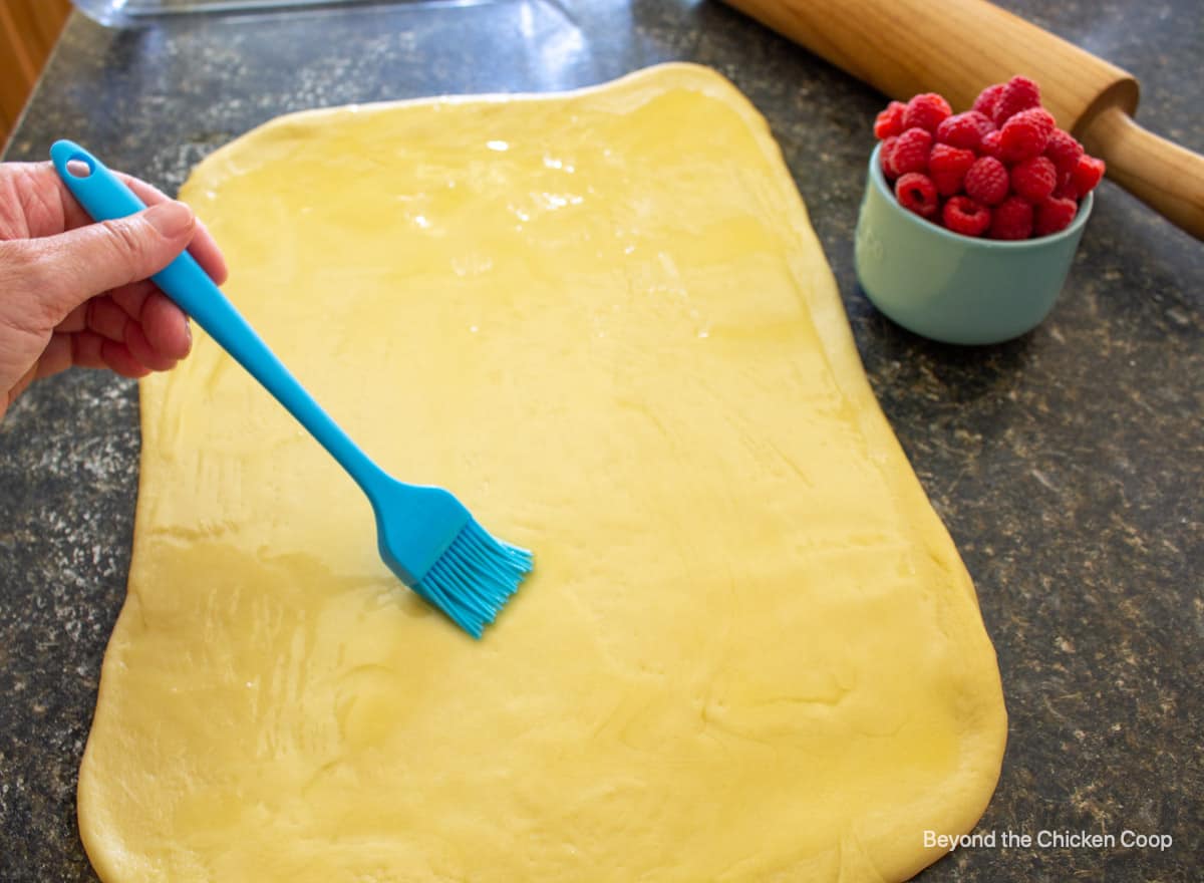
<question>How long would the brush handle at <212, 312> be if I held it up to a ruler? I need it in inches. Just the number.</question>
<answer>5.7</answer>
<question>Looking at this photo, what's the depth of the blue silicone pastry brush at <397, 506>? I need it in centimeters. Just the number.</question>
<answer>45.3</answer>
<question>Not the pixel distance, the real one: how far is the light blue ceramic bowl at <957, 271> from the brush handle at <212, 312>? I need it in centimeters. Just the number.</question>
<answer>25.4</answer>
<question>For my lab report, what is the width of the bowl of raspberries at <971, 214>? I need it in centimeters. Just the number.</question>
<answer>9.5</answer>
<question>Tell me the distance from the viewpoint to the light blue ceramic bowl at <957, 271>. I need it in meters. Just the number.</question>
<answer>0.502</answer>
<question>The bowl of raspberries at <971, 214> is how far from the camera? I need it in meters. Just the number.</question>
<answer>0.490</answer>
